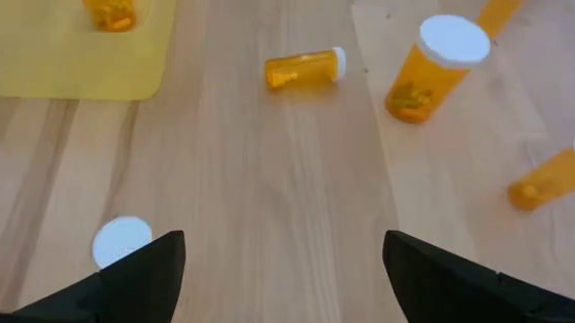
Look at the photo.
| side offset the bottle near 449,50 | 11.3 centimeters right |
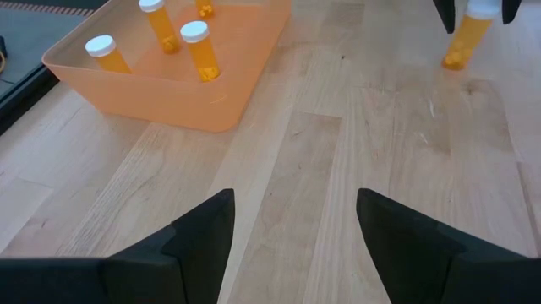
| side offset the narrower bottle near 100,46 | 17.4 centimeters left |
